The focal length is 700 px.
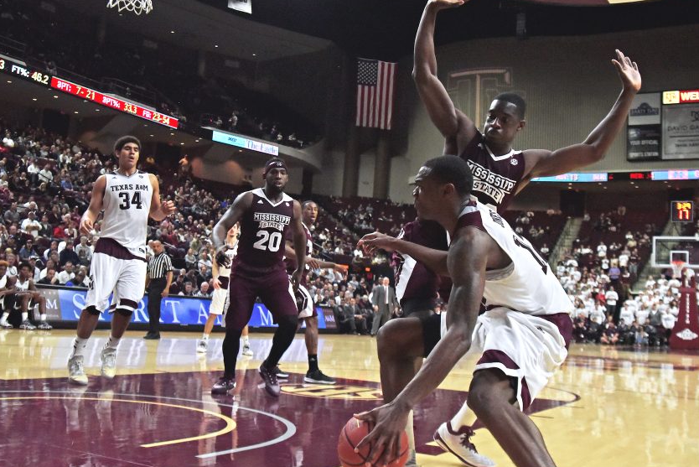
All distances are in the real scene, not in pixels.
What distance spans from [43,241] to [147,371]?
9195mm

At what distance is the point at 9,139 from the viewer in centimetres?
2089

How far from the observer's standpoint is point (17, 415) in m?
4.29

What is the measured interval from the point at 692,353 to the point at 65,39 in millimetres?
24271

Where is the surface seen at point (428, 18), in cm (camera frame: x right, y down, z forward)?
(42, -114, 366)

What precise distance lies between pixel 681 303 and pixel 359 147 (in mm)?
20234

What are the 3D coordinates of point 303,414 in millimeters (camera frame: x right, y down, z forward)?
(-315, 1252, 4961)

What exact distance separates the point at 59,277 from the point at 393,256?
11.8 metres

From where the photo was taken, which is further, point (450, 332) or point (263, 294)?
point (263, 294)

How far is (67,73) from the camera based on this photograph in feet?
80.3

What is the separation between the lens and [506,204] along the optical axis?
4.20 metres

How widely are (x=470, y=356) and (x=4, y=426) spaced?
2.60 metres

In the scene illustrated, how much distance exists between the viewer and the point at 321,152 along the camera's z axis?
35215 mm

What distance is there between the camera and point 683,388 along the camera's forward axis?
27.3ft

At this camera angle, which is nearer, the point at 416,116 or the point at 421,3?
the point at 421,3

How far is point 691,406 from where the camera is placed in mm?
6630

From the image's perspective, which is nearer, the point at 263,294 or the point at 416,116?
the point at 263,294

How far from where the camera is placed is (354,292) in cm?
2187

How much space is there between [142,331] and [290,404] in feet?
30.8

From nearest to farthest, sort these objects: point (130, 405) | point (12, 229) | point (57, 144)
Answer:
point (130, 405) → point (12, 229) → point (57, 144)

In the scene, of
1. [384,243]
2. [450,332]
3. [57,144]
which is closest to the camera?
[450,332]

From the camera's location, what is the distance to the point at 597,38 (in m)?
30.6

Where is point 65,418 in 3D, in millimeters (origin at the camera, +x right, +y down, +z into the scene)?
(-1671, 1087, 4249)
